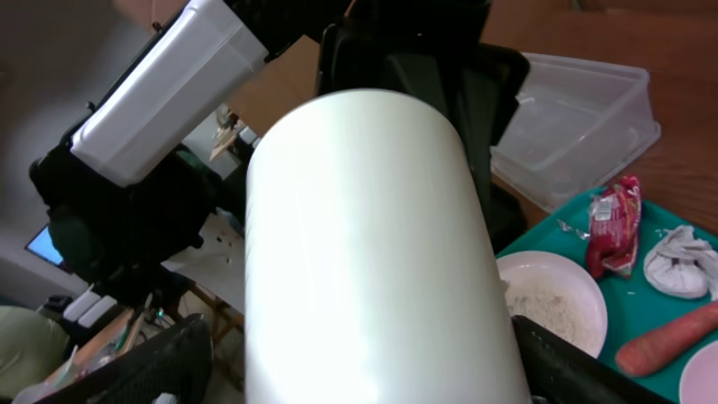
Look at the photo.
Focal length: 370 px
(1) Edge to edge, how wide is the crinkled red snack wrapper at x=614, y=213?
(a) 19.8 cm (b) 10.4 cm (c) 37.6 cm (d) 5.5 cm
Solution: d
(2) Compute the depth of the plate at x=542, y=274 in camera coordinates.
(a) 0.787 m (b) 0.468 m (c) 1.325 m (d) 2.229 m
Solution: b
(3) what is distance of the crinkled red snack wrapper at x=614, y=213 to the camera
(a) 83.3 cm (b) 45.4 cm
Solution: b
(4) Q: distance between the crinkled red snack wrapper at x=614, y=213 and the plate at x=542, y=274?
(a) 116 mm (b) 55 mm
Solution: a
